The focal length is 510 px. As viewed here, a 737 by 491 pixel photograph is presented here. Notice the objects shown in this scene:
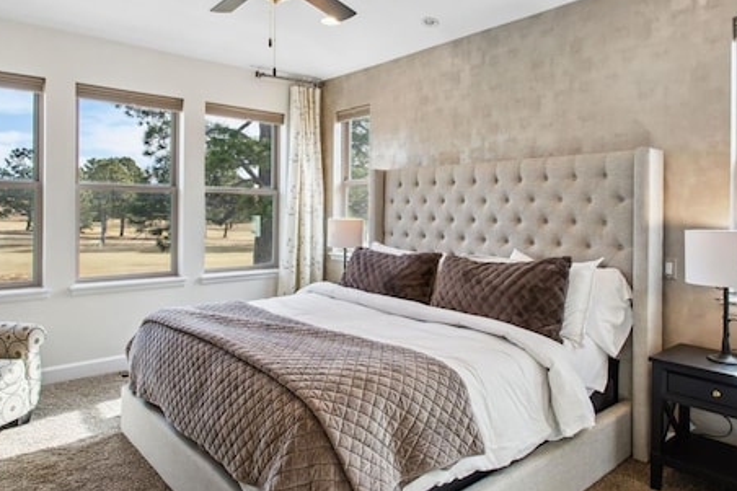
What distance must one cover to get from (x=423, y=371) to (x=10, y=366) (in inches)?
103

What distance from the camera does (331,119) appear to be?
534 cm

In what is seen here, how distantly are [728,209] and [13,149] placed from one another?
4.80 m

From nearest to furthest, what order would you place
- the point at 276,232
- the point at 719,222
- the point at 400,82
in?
the point at 719,222 → the point at 400,82 → the point at 276,232

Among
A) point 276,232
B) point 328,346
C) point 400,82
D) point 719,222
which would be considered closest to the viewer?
point 328,346

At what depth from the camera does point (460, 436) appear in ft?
6.27

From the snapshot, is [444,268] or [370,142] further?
[370,142]

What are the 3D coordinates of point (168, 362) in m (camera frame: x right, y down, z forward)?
(-0.98, 0.58, 2.54)

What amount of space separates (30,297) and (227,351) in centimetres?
258

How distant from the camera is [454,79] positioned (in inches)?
162

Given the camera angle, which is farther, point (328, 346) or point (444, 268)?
point (444, 268)

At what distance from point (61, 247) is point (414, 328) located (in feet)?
9.81

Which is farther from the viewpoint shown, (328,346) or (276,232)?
(276,232)

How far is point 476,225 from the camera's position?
3.77 meters

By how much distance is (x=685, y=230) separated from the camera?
268 centimetres

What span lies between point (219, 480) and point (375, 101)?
3660mm

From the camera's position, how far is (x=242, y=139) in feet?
16.8

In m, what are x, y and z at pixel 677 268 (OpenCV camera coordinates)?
(1.74, 0.13, 2.90)

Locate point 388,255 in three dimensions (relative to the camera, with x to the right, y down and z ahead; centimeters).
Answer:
(15, 7, 376)

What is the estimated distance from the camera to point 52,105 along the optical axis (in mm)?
3925

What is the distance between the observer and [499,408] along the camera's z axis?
212cm

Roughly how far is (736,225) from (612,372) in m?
1.03

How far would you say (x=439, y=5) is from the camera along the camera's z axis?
3.41m
